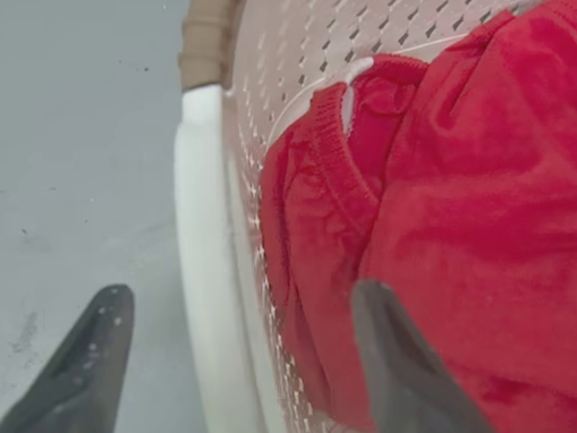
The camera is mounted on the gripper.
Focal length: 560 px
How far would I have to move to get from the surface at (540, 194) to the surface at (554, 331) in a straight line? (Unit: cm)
about 5.7cm
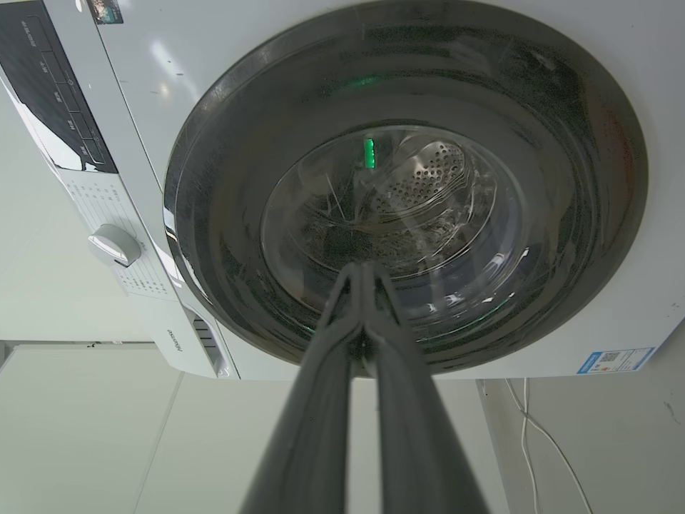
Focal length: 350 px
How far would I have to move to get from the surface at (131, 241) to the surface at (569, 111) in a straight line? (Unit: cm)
about 49.9cm
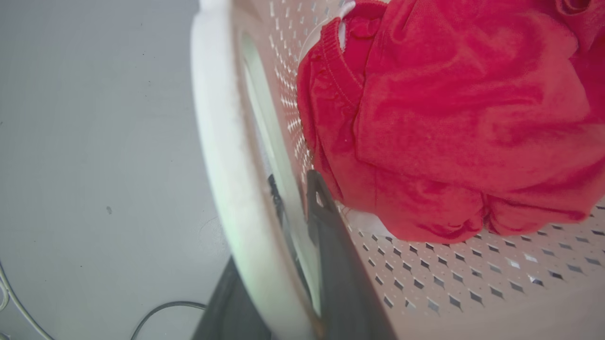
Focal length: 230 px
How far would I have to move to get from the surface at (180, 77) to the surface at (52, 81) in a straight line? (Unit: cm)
about 25.5cm
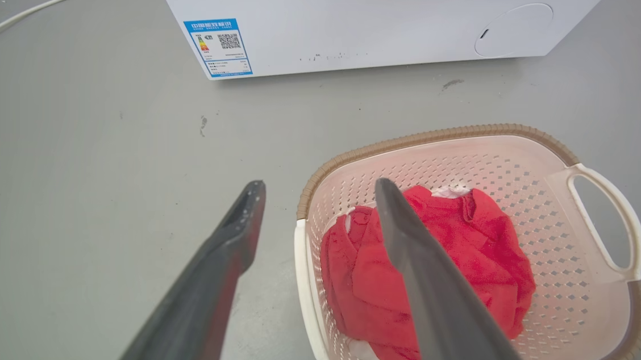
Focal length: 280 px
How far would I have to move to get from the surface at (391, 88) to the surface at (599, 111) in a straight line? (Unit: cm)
about 37.9cm
